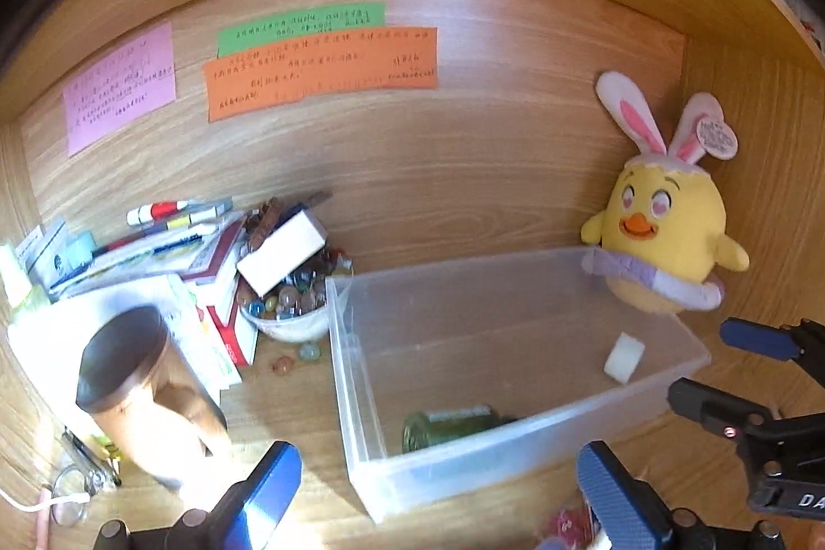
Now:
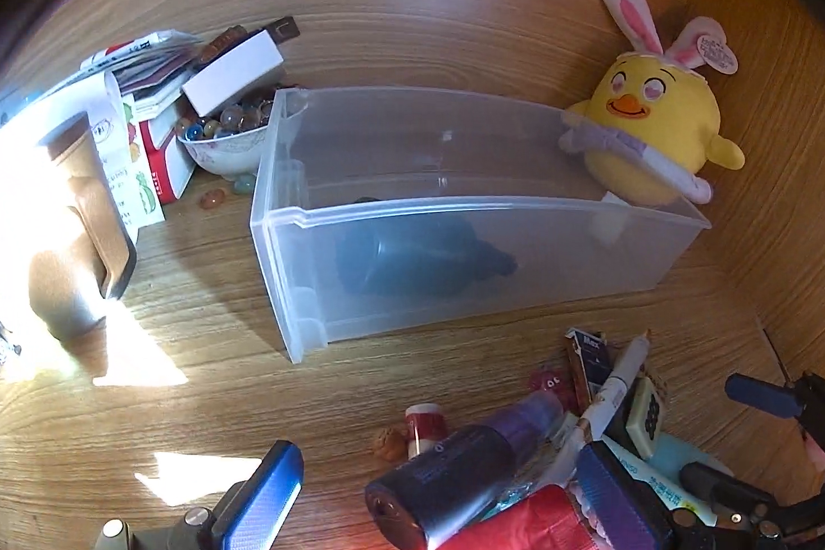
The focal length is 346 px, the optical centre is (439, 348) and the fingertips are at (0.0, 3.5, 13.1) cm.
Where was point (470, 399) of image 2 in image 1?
[506, 542]
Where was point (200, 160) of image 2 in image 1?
[266, 332]
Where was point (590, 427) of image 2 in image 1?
out of view
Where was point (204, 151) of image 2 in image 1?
[269, 329]
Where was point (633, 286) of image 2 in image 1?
[645, 417]
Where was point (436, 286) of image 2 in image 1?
[479, 468]
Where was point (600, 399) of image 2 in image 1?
[596, 540]
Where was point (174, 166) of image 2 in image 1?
[243, 336]
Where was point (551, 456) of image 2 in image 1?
out of view
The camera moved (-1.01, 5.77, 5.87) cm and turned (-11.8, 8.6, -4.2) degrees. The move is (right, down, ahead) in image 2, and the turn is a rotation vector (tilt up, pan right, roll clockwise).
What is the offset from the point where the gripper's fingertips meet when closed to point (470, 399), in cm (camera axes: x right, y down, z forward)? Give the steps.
Same point in image 1: (506, 542)
Lens distortion: too large to triangulate
Depth by eye ≈ 15.1 cm
Right of the camera = (x − centre x) × depth / focal length = (470 − 439) × 15.1 / 346 = 1.4 cm
Down from the camera = (y − centre y) × depth / focal length = (399 − 348) × 15.1 / 346 = 2.2 cm
Offset = (right, down, depth) − fingertips = (1.4, 2.2, 15.1) − (0.0, 3.5, 13.1) = (1.4, -1.3, 2.0) cm
Would closing now pinch that exact spot? no
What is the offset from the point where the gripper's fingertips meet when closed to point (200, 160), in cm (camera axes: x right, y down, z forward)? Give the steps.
Same point in image 1: (266, 332)
Lens distortion: too large to triangulate
Depth by eye ≈ 17.8 cm
Right of the camera ≈ -17.3 cm
Down from the camera ≈ -13.6 cm
Offset = (right, down, depth) − fingertips = (-17.3, -13.6, 17.8) − (0.0, 3.5, 13.1) = (-17.3, -17.1, 4.7) cm
Would closing now pinch that exact spot? no
